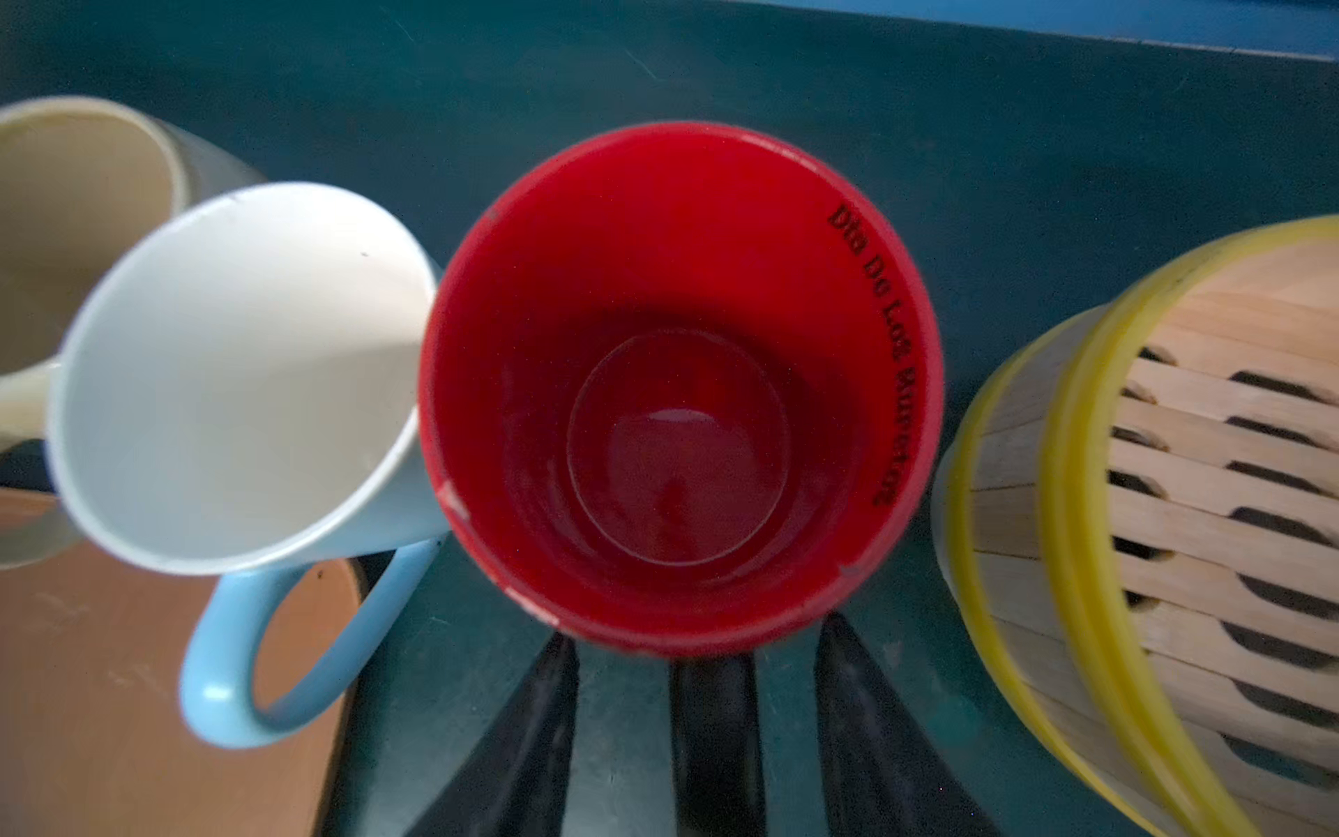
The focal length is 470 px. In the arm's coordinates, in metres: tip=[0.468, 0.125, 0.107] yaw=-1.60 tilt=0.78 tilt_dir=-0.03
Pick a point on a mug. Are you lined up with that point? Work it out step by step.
Mug: at (234, 413)
Going straight down, the gripper lands at: (674, 658)
Gap right in the image: about -0.113 m
Gap up in the image: about 0.050 m
Image right, in the arm's axes = (cos(yaw), sin(yaw)) = (cos(-1.60), sin(-1.60)) = (-0.029, -1.000)
Image up, in the arm's axes = (-sin(yaw), cos(yaw)) = (1.000, -0.029)
Move = gap right * image right + gap up * image up = -0.113 * (-0.029, -1.000) + 0.050 * (1.000, -0.029) = (0.053, 0.112) m
Goal = tip + move = (0.468, 0.125) + (0.053, 0.112) = (0.521, 0.237) m
Length of the move = sqrt(0.053^2 + 0.112^2) = 0.124 m
Lined up (within 0.02 m)? 0.124 >= 0.02, so no
